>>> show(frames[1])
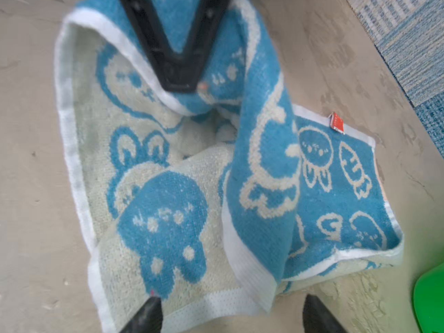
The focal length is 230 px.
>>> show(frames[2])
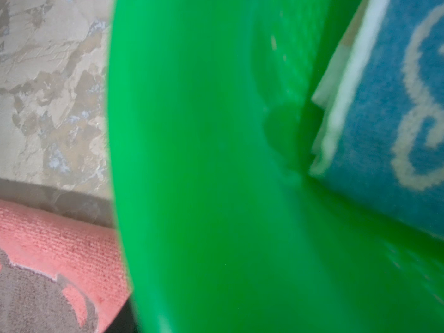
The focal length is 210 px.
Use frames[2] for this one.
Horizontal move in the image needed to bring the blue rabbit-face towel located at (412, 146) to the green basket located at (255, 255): left.
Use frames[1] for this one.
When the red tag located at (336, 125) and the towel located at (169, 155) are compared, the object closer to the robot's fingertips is the towel.
